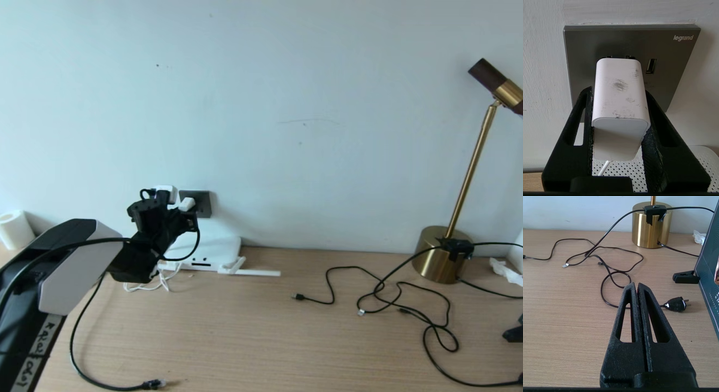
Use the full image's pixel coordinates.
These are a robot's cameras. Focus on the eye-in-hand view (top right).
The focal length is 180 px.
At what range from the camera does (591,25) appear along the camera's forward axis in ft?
0.362

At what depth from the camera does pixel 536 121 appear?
0.560 ft

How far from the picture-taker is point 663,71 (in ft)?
0.449

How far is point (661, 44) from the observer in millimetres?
121

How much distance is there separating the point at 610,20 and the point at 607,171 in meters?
0.161

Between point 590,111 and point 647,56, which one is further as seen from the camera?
point 647,56

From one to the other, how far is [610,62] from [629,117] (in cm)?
4.0

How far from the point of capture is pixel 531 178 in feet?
0.724

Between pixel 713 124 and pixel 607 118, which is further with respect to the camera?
pixel 713 124

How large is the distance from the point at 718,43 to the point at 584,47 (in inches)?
3.93

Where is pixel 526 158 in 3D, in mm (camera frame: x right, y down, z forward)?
(-123, 79, 215)

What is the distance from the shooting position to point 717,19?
0.128 meters

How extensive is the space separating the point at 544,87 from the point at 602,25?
0.072 meters

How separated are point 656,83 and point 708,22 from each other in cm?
5.3

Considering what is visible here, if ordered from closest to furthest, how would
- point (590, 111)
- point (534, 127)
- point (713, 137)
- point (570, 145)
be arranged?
point (570, 145) → point (590, 111) → point (534, 127) → point (713, 137)

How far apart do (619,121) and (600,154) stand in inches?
1.42

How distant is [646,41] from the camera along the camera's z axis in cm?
11.8

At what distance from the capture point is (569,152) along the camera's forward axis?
72 millimetres

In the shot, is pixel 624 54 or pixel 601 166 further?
pixel 601 166

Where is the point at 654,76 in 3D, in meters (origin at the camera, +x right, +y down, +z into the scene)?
(0.024, -0.016, 0.139)

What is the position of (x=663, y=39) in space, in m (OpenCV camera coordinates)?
(0.027, -0.038, 0.120)

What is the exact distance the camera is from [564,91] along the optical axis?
15.0cm

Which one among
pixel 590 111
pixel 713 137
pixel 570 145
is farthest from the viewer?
pixel 713 137
